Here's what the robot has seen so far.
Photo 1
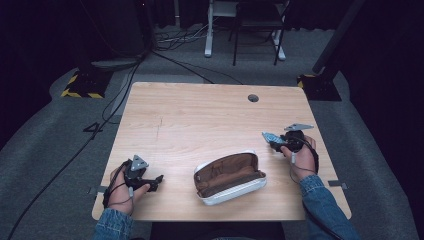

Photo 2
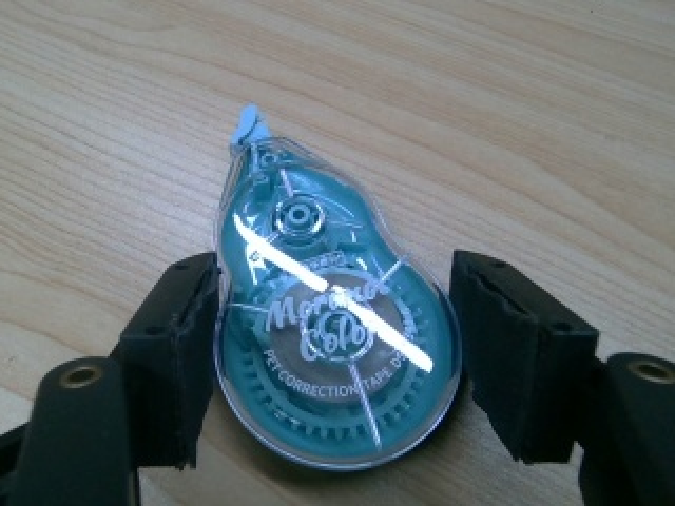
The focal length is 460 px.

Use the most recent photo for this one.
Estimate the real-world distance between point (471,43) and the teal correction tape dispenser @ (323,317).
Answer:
Around 125 mm.
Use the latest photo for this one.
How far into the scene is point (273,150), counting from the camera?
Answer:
Around 104 mm.
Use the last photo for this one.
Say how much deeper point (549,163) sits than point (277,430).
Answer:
Around 63 mm.
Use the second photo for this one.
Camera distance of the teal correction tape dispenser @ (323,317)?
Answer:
Around 82 mm.
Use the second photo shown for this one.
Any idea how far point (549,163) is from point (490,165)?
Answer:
Around 17 mm.
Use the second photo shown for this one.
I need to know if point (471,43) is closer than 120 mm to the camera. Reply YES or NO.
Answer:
NO.
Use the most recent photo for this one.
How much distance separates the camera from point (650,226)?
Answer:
Around 132 mm.
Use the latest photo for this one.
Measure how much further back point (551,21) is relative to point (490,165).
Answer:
Around 32 mm.
